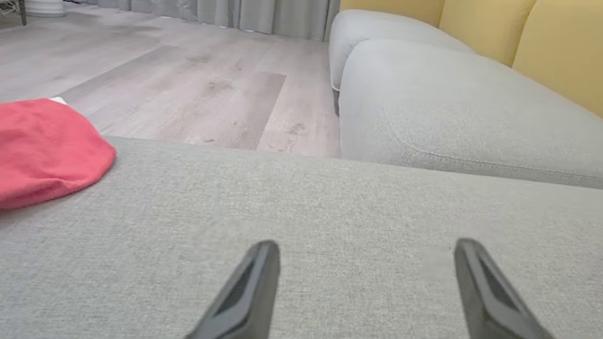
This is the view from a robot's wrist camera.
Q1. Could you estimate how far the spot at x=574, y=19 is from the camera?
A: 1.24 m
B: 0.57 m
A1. A: 1.24 m

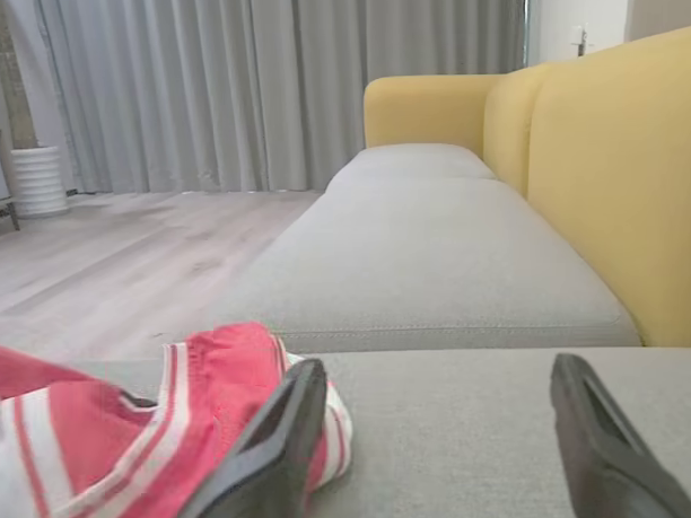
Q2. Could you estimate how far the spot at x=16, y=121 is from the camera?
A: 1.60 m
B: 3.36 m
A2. B: 3.36 m

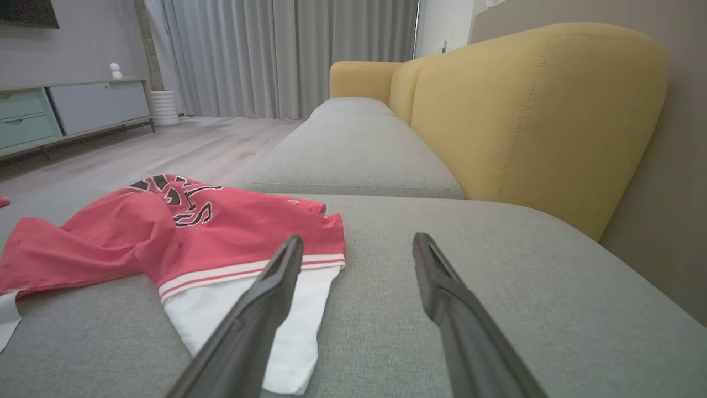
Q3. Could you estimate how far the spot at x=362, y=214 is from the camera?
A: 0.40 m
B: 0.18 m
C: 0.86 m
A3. A: 0.40 m

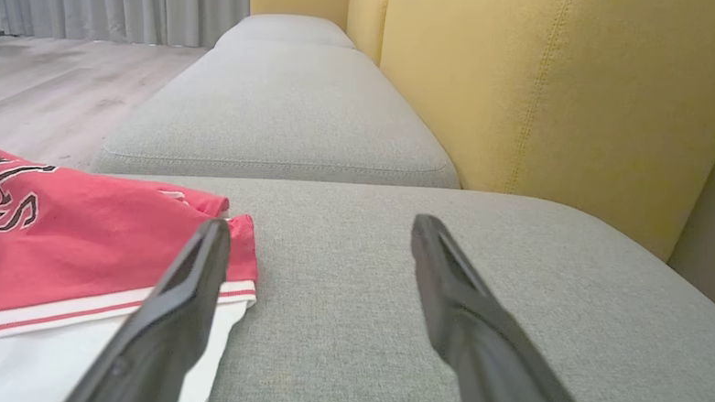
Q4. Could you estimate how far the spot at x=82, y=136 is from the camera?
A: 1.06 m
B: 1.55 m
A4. B: 1.55 m

